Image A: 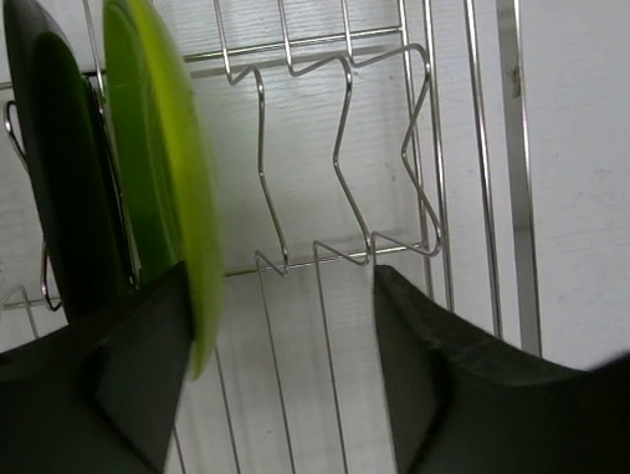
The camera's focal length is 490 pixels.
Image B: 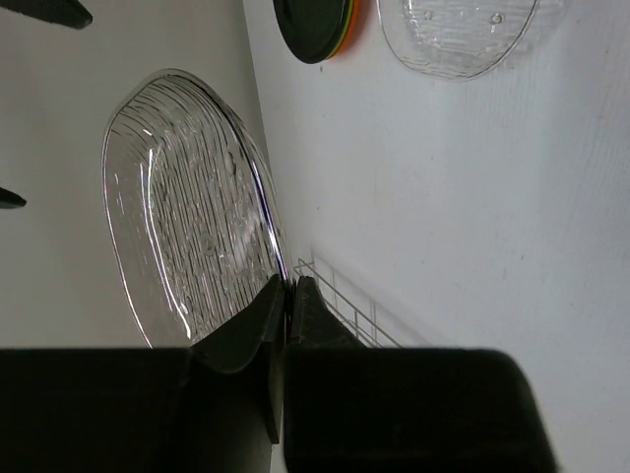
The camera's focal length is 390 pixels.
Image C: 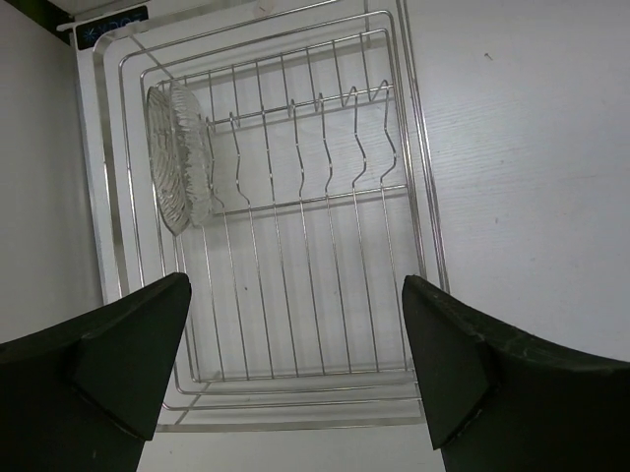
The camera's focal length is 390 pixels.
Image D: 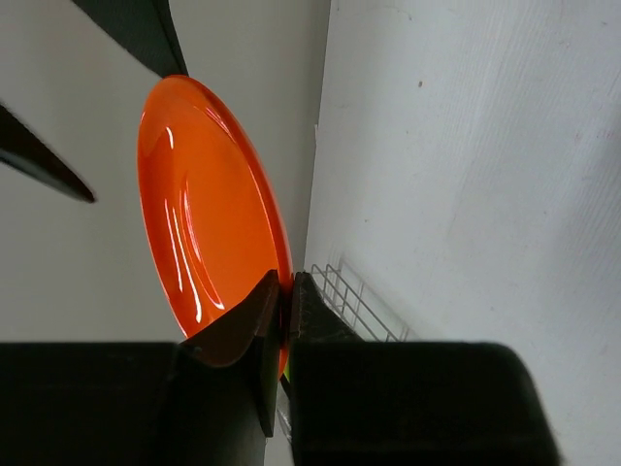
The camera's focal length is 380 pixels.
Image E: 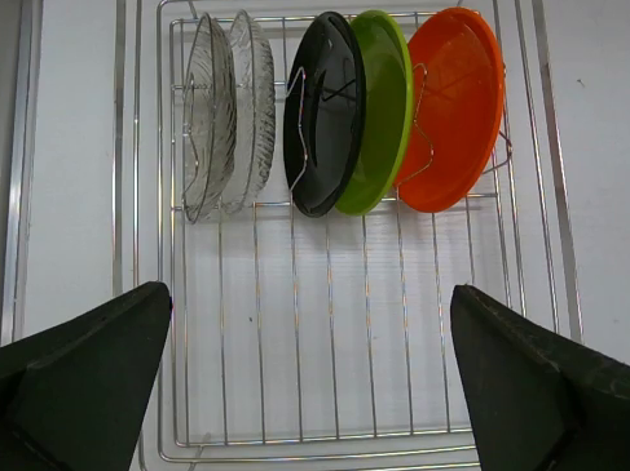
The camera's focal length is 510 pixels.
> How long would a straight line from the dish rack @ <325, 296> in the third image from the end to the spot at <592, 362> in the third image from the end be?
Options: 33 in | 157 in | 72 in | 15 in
15 in
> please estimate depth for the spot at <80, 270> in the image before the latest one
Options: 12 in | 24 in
24 in
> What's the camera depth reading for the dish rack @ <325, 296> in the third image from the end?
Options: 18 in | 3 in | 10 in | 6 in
18 in
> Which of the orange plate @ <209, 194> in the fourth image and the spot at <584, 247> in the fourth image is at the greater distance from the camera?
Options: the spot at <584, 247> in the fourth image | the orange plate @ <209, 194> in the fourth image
the spot at <584, 247> in the fourth image
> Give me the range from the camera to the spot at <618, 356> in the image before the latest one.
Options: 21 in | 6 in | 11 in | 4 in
11 in
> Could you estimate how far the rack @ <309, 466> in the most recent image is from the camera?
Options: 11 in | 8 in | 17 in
17 in
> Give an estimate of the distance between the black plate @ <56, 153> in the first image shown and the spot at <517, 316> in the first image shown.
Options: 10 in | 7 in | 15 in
10 in
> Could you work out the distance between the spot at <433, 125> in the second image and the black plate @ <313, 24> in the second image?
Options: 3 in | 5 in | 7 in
7 in
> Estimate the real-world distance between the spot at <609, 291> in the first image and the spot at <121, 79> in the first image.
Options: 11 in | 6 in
11 in
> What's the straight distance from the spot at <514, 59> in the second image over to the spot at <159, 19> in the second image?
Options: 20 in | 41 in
20 in
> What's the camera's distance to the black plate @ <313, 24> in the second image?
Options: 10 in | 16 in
16 in
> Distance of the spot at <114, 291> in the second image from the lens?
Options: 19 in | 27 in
27 in
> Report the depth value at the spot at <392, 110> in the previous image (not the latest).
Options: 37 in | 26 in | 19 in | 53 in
19 in
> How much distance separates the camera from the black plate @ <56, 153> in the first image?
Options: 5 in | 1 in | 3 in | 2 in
5 in
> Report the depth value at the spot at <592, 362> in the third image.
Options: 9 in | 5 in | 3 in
3 in
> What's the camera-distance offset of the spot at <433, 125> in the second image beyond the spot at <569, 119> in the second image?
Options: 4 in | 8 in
4 in
